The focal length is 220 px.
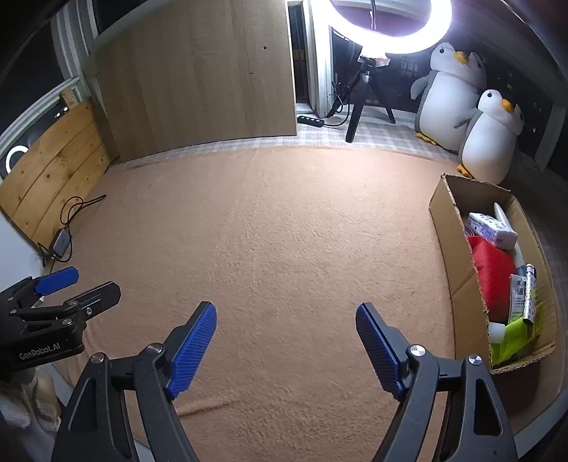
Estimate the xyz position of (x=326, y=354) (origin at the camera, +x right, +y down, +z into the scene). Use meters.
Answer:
(0.040, 0.107, 0.198)

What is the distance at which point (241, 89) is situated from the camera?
368 millimetres

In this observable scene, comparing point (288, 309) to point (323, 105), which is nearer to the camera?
point (288, 309)

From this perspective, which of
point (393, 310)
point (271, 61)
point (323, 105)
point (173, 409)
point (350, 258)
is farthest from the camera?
point (323, 105)

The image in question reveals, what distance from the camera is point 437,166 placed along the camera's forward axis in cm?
34.2

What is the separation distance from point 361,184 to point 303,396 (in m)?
0.30

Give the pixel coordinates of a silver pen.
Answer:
[530, 296]

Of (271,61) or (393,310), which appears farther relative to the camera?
(271,61)

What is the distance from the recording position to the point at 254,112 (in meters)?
0.40

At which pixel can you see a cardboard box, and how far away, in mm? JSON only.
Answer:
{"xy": [458, 256], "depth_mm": 196}

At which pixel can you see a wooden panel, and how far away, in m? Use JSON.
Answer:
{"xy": [199, 78], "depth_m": 0.348}

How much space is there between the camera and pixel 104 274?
0.28 m

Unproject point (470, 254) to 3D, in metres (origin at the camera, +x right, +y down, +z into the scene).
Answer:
(0.191, 0.008, 0.169)

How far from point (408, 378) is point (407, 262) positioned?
21.5 cm

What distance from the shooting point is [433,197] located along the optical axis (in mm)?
265

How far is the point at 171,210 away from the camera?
1.124 feet

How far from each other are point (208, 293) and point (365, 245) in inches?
7.92

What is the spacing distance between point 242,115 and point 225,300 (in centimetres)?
38.8

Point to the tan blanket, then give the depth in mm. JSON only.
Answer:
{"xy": [284, 231], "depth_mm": 288}

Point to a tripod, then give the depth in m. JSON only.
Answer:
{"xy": [355, 115], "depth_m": 0.374}

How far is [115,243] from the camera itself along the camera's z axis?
31.9 centimetres

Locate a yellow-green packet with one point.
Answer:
(514, 337)

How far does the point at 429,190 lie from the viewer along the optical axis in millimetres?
305
